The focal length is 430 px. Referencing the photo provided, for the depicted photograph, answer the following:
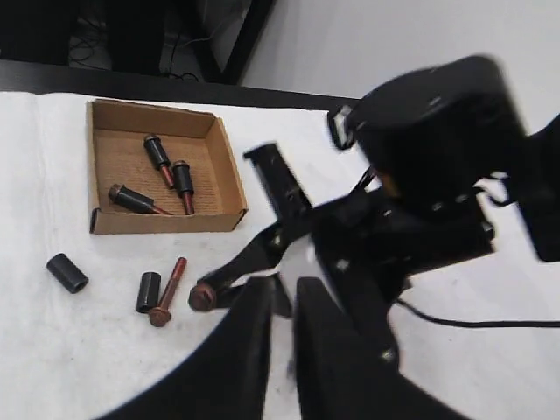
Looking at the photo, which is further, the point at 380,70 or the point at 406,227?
the point at 380,70

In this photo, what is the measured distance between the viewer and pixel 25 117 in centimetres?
47.2

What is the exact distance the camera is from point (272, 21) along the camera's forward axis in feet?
4.81

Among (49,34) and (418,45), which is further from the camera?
(49,34)

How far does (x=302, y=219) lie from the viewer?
0.852 feet

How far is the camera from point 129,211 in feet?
1.46

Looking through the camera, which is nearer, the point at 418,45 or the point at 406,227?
the point at 406,227

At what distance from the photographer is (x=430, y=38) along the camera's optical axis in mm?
941

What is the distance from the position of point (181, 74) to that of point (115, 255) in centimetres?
154.6

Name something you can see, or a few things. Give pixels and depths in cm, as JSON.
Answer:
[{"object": "cardboard box", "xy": [167, 221], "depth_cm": 42.9}]

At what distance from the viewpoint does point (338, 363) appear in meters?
0.07

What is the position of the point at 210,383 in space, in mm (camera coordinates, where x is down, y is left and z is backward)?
(30, 11, -68)

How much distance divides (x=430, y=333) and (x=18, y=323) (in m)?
0.42

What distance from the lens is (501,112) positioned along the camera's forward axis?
205mm

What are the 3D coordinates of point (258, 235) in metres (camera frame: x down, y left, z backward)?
(0.028, 0.014, -0.269)

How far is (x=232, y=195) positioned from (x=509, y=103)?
1.077ft

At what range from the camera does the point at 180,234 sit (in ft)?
1.49

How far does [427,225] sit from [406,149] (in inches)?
1.99
